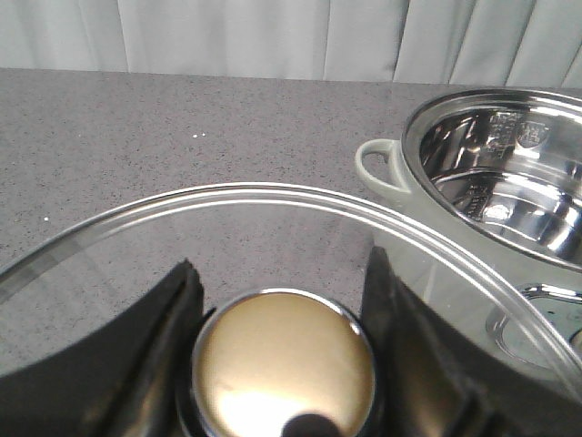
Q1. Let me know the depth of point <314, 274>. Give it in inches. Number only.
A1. 16.6

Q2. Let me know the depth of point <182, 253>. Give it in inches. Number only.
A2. 17.0

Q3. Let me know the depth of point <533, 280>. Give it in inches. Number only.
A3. 10.9

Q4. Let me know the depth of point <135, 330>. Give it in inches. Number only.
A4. 3.2

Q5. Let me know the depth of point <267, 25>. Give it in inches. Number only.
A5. 27.1

